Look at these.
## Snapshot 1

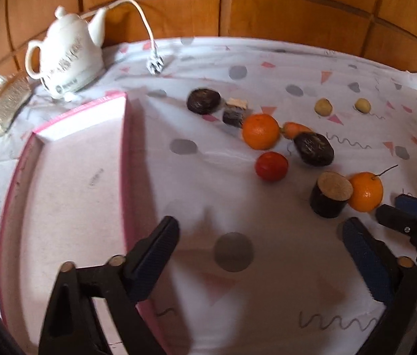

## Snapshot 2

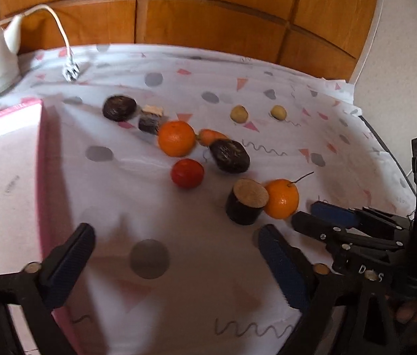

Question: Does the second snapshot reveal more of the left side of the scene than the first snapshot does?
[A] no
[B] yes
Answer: A

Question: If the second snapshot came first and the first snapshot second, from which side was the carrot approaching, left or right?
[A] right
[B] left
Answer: B

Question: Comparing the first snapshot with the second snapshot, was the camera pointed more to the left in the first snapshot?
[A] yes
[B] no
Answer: A

